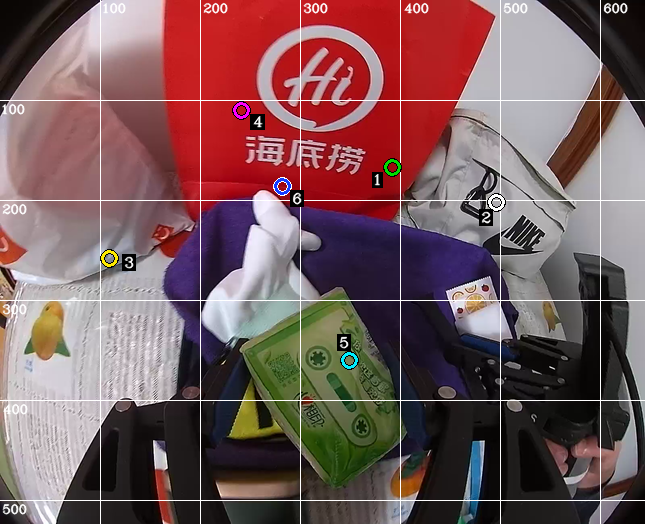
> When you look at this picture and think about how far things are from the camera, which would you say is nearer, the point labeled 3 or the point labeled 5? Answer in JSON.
{"value": "point labeled 5"}
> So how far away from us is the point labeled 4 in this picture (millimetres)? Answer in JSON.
{"value_mm": 140}
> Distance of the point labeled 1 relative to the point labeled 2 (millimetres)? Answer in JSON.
{"value_mm": 156}
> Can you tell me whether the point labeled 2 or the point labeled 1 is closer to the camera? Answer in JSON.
{"value": "point labeled 1"}
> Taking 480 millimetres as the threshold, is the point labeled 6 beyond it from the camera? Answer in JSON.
{"value": false}
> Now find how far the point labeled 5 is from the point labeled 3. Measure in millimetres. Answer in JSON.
{"value_mm": 213}
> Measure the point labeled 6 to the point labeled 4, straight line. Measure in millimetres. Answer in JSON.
{"value_mm": 81}
